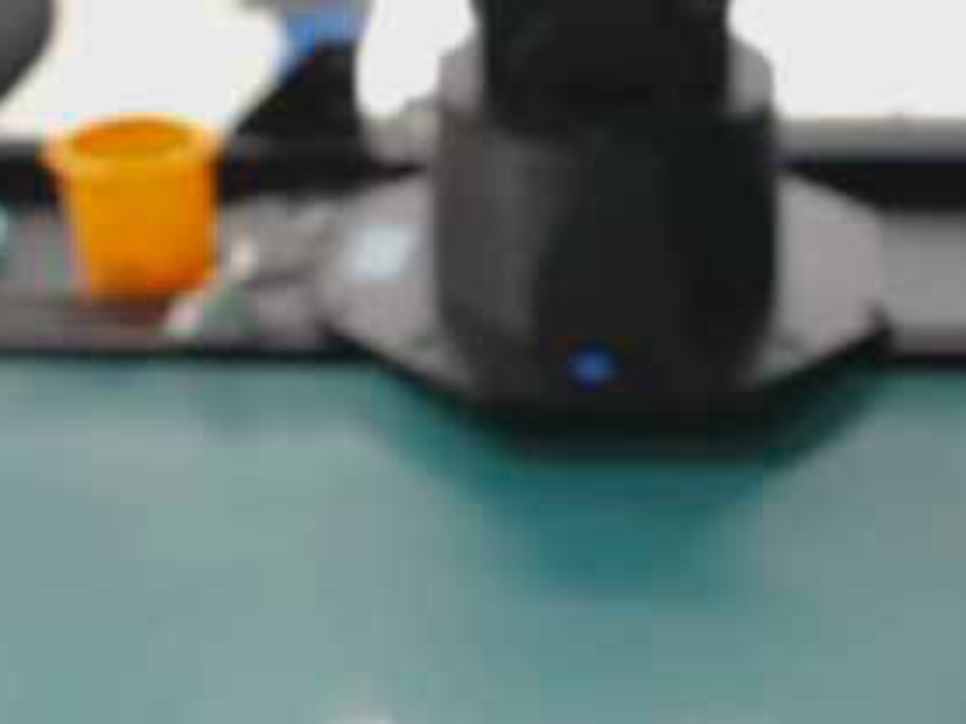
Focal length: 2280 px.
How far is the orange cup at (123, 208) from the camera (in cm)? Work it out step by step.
True size ≈ 5.4 cm
Endpoints: (68, 208), (215, 208)
Apparent size = 215 - 68 = 147 px
Distance = focal length * true size / apparent size = 2280 * 5.4 / 147 = 83.8 cm
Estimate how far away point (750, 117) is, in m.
0.735
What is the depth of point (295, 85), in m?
0.954
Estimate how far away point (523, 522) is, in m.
0.734
